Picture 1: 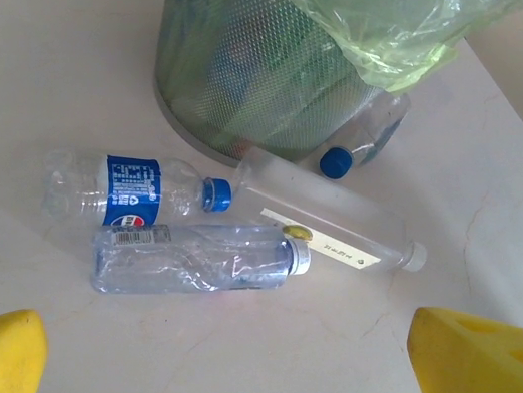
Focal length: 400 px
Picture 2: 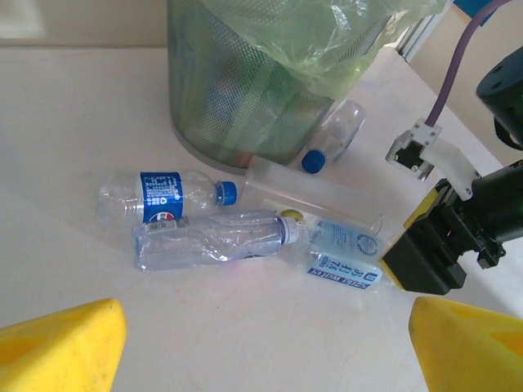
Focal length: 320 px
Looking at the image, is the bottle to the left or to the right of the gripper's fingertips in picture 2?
Left
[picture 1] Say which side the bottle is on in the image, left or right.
Left
